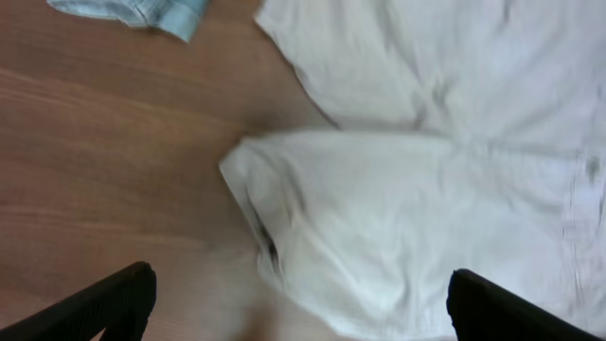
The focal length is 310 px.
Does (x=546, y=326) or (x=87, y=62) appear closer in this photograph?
(x=546, y=326)

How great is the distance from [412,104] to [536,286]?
30.1 cm

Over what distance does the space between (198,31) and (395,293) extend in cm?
42.2

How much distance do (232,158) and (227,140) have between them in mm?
23

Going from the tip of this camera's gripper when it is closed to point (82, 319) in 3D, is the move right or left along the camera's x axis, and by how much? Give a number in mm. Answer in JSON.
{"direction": "left", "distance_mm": 47}

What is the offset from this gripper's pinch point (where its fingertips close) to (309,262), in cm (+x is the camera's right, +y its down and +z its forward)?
(0.8, 8.8, 31.5)

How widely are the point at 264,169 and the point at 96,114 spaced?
0.723 feet

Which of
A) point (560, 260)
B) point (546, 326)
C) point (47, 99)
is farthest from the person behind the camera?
point (560, 260)

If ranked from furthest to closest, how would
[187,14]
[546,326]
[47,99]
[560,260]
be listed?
[560,260], [47,99], [187,14], [546,326]

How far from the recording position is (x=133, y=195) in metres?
0.39

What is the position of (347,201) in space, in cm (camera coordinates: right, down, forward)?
(5.7, 3.9, 40.4)

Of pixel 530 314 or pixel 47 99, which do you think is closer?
pixel 530 314

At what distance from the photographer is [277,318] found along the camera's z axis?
41.6 cm

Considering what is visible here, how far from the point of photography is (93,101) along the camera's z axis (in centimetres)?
37.9

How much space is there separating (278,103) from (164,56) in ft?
0.50

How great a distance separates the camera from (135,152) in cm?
38.7

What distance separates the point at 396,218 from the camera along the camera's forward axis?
409 mm

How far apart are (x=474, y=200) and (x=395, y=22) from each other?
0.26m

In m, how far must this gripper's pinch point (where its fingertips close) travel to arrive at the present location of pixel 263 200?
0.31

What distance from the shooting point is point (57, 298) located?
401 millimetres

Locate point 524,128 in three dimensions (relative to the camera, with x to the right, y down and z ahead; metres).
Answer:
(0.292, -0.057, 0.404)

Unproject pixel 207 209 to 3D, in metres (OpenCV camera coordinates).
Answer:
(-0.125, 0.050, 0.398)

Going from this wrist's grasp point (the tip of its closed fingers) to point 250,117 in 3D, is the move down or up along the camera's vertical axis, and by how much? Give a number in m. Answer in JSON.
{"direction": "up", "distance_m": 0.101}

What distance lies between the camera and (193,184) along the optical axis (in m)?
0.39

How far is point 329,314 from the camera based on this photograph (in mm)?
418

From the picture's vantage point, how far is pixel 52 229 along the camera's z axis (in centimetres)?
39.2

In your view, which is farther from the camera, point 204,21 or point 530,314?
point 204,21
